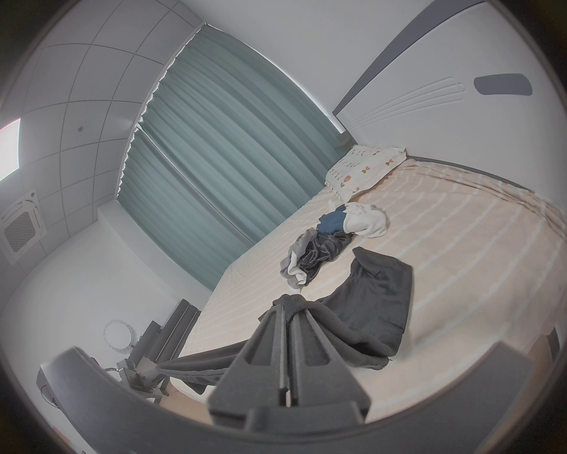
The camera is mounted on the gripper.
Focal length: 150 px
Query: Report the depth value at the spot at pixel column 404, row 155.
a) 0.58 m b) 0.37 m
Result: a)
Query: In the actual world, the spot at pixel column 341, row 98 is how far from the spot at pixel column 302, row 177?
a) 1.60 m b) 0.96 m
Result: b)
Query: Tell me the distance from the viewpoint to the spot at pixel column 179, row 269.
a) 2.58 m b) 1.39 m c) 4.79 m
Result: a)
